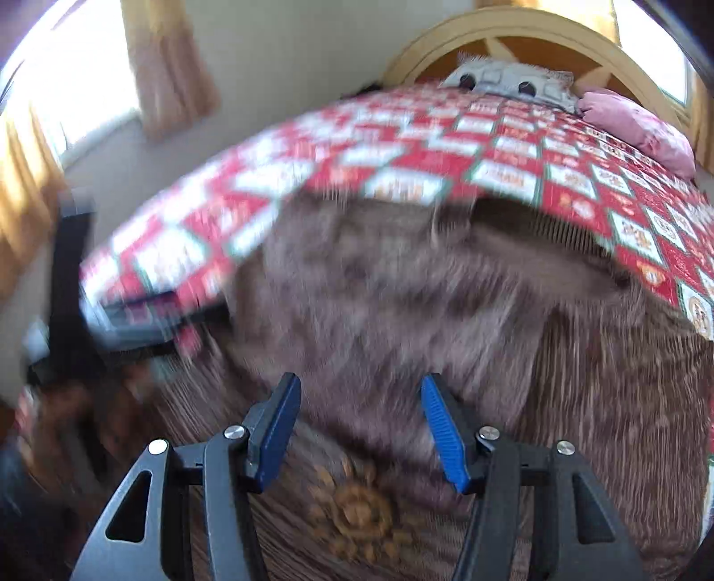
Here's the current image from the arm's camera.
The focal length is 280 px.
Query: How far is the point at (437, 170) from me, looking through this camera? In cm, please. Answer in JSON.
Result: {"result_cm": 28.4}
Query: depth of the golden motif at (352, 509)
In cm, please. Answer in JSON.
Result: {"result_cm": 10.4}
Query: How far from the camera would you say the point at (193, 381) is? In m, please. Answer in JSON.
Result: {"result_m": 0.157}
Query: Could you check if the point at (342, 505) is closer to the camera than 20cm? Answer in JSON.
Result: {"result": true}
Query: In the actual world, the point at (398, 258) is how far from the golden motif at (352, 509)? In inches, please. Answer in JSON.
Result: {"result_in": 6.4}
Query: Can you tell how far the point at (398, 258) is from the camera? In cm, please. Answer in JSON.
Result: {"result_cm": 19.7}
